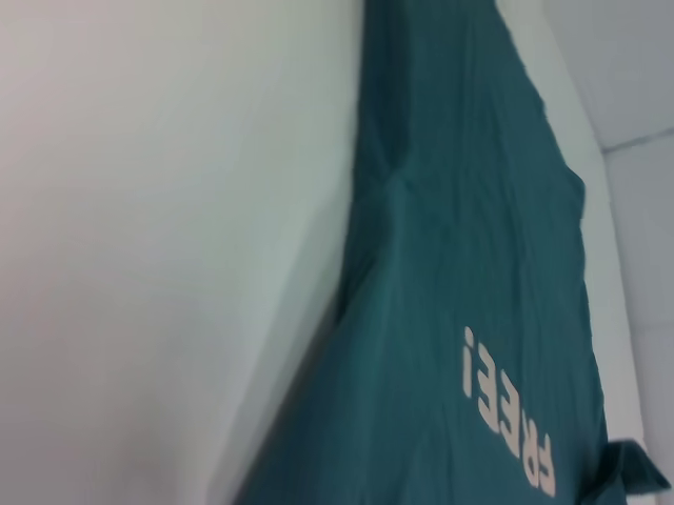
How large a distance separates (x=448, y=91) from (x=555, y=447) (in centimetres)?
29.4

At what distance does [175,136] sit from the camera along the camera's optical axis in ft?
0.711

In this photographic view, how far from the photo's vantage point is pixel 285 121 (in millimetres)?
281

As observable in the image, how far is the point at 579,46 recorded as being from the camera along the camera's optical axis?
3.492 ft

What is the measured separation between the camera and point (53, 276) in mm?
164

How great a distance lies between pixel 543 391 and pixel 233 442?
380mm

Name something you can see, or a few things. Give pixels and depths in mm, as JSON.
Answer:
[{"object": "shirt", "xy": [463, 263], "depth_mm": 429}]

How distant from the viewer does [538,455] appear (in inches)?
18.63

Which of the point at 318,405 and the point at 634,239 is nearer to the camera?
the point at 318,405

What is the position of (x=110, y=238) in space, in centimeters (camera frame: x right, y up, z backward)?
(-6.2, 0.5, -18.3)

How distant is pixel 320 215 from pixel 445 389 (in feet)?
0.432

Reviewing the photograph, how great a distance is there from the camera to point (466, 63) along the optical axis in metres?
0.552

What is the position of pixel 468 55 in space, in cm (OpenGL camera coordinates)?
(12.1, 17.6, -56.4)

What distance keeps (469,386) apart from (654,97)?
946mm

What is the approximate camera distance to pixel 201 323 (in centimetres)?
20.6

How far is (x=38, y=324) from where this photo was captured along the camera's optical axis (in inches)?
6.21

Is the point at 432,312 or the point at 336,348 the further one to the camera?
the point at 432,312

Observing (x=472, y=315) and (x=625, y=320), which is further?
(x=625, y=320)
